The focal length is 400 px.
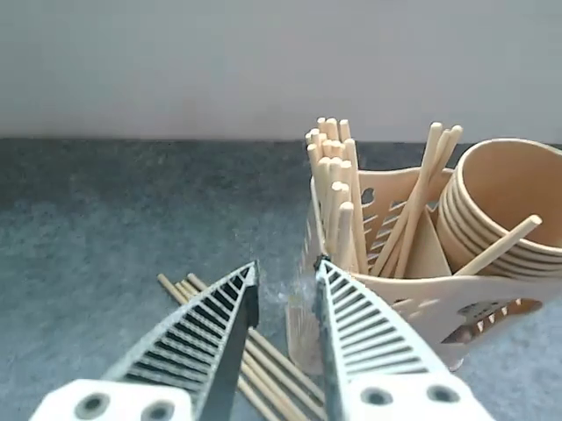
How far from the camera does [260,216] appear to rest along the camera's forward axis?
15.75 inches

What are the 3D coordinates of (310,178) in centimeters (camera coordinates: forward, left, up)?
(44.2, -3.3, 3.6)

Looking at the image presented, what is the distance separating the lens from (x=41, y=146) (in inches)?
17.11

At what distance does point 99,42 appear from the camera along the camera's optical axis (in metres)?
0.370

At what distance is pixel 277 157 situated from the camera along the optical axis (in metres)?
0.459

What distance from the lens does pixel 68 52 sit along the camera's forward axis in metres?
0.374

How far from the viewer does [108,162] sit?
1.406 ft

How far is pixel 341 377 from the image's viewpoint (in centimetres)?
7.6

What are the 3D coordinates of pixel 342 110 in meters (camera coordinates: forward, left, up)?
(0.451, -0.070, 0.114)

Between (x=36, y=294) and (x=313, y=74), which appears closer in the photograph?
(x=36, y=294)

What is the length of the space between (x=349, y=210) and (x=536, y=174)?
0.435 ft

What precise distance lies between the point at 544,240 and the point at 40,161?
1.483 feet

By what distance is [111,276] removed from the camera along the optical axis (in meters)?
0.342

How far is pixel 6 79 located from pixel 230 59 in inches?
8.67

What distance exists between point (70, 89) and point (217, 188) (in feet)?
0.580

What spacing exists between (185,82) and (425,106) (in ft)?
0.880

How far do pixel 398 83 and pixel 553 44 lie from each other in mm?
157

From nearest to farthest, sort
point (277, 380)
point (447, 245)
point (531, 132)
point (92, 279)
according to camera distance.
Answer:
1. point (447, 245)
2. point (277, 380)
3. point (92, 279)
4. point (531, 132)

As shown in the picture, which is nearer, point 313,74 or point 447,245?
point 447,245

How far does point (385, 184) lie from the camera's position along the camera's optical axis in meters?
0.239

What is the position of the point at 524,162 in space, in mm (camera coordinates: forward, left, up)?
(221, -135, 27)

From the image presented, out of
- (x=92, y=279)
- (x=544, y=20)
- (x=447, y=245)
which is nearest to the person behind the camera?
(x=447, y=245)

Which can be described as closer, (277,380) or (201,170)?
(277,380)
